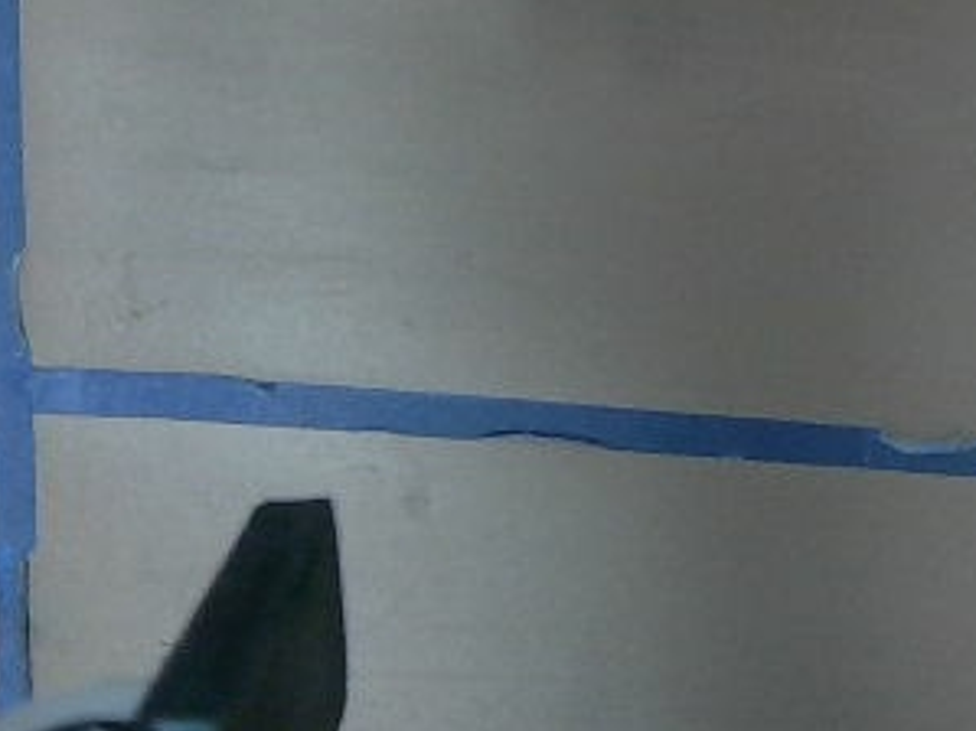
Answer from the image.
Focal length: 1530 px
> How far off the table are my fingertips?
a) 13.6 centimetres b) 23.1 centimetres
a)
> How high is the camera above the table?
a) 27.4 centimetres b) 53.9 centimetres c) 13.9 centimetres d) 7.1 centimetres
a)
